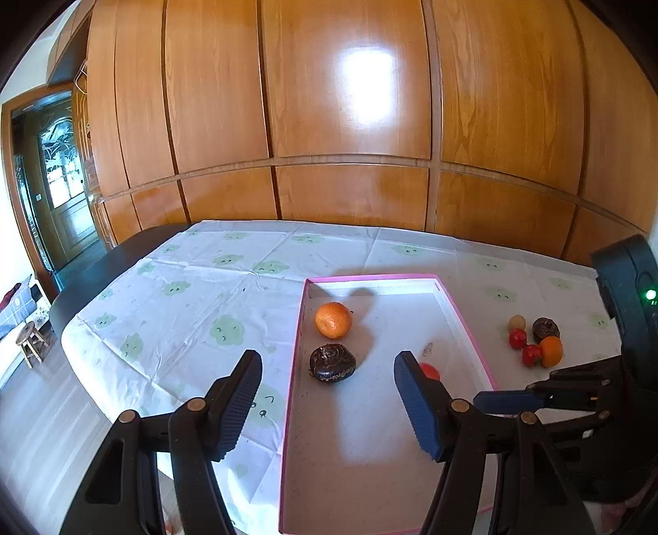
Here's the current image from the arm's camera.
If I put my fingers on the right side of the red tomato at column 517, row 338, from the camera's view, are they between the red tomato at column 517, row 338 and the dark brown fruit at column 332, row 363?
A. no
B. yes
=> A
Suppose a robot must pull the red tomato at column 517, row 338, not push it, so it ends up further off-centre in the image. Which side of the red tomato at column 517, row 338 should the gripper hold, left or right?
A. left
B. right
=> B
